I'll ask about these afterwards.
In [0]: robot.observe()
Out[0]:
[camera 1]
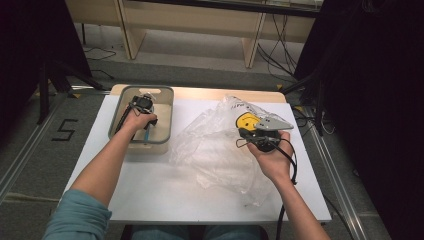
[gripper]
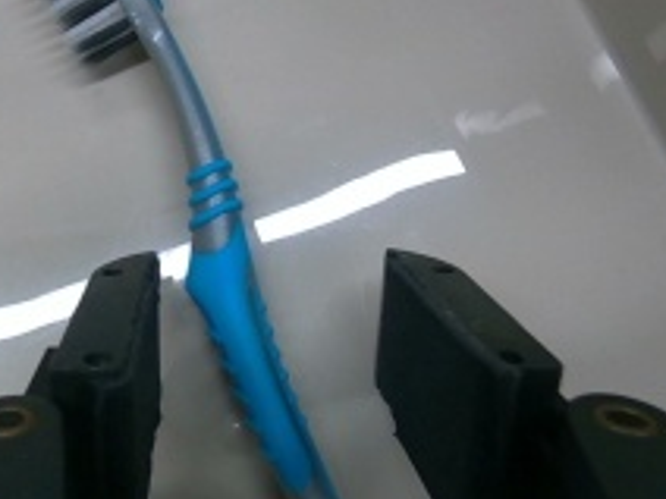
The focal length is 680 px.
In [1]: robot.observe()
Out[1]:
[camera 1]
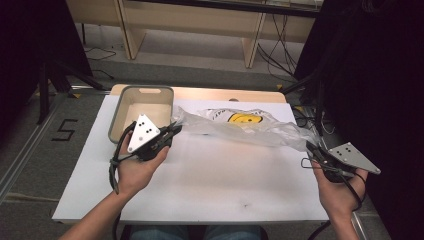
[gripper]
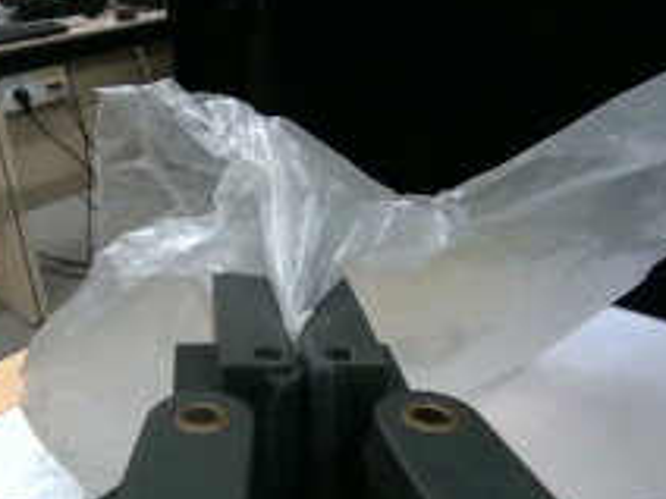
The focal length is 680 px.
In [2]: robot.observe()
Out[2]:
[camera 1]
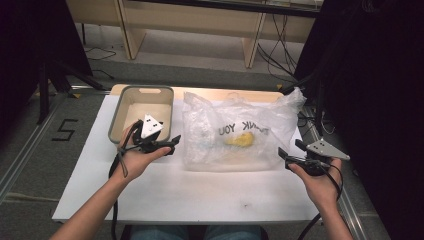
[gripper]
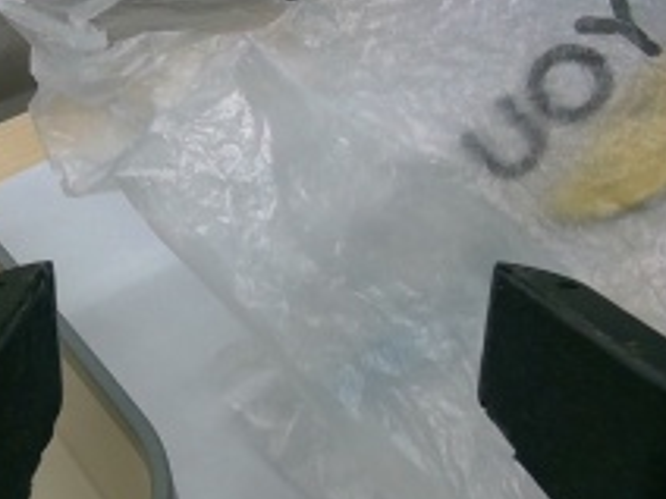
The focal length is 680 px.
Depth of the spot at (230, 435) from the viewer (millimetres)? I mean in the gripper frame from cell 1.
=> ~68 millimeters
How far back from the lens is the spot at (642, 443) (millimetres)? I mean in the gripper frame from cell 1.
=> ~432 millimeters
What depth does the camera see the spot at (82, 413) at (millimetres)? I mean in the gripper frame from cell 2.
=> ~197 millimeters
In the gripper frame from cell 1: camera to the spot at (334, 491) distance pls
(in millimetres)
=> ~82 millimeters
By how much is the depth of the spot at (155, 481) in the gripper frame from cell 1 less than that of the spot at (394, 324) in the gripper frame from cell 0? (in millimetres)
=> 32 millimeters
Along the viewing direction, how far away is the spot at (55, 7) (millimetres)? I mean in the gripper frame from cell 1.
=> ~1845 millimeters
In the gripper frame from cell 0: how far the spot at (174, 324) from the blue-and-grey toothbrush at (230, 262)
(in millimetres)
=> ~18 millimeters
